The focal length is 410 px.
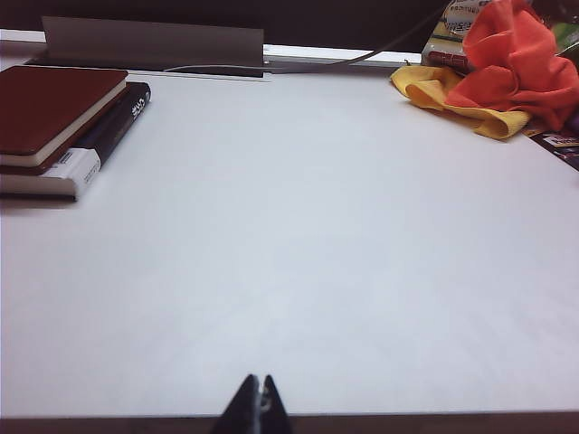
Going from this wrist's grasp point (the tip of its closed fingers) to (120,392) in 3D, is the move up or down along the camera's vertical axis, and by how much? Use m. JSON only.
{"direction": "down", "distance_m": 0.057}

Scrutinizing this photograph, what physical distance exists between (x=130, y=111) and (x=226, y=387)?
1.215ft

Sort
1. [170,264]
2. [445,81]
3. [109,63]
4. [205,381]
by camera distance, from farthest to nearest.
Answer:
[109,63] → [445,81] → [170,264] → [205,381]

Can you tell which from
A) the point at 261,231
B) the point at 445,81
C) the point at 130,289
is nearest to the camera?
the point at 130,289

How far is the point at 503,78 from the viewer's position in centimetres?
57.1

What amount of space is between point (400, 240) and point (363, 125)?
0.794ft

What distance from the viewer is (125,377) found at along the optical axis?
0.748 ft

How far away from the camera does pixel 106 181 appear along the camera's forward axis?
38.7cm

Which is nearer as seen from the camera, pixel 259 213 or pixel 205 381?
pixel 205 381

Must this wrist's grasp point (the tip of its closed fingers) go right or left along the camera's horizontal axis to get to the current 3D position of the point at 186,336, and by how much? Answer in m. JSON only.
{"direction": "left", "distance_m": 0.057}

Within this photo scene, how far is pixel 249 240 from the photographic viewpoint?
0.331 metres

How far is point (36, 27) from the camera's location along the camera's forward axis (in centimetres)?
72.3

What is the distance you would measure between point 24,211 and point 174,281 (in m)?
0.157

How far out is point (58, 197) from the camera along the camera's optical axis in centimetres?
36.1

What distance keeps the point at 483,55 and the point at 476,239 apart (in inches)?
14.26

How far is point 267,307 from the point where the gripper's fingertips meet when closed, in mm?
181

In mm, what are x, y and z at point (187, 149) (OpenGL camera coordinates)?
(-118, 73, -453)

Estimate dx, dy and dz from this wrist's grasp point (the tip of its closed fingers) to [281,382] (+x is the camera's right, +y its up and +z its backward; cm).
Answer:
(0.2, -5.7, -13.7)

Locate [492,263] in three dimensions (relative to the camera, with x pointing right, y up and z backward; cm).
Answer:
(15.8, -3.8, -33.0)

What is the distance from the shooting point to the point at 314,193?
395 mm

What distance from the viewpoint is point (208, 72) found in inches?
26.89

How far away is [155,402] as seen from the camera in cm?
21.7

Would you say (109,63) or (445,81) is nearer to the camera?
(445,81)

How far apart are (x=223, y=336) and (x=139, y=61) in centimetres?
61.4

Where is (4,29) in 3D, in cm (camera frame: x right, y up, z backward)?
(-51.2, 33.0, -72.2)

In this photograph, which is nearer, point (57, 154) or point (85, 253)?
point (85, 253)

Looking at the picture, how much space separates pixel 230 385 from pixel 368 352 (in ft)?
0.279
